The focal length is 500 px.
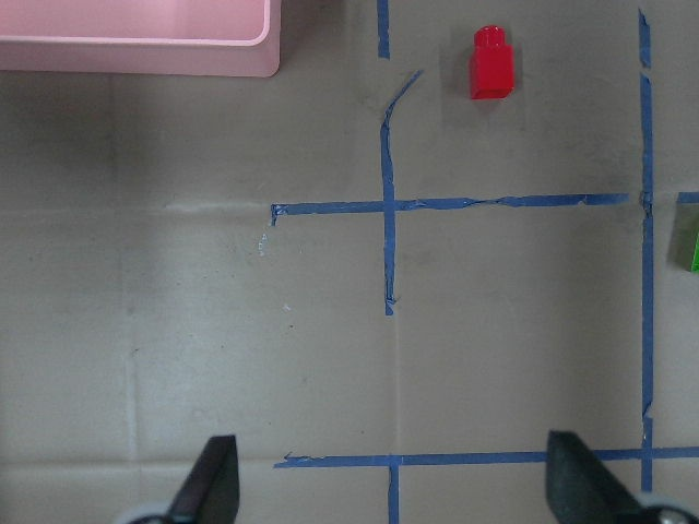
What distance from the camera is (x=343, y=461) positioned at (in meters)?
0.48

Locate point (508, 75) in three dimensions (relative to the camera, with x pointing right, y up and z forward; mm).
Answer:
(131, 158, 434)

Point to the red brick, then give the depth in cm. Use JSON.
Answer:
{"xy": [490, 62], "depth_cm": 43.3}

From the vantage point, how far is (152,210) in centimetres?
47.5

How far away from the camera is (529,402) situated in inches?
18.81

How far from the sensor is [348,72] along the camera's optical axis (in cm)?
46.6

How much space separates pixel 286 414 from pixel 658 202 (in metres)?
0.40

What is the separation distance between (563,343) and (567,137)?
193 millimetres

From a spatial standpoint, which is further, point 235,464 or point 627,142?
point 627,142

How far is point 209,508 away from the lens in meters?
0.12

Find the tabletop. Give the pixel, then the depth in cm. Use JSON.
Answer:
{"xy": [328, 359], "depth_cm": 47.8}

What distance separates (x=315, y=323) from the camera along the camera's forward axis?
0.48m

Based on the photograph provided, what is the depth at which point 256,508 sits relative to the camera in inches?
19.12

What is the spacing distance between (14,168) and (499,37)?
1.517 feet

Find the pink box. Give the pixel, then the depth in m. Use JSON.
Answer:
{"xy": [130, 58], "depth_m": 0.408}

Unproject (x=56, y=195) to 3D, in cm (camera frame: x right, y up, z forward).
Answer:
(-28.3, 5.9, 47.5)

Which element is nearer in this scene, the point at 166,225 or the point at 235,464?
the point at 235,464

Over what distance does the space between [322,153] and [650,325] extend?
347 millimetres

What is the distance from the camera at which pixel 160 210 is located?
47.5cm
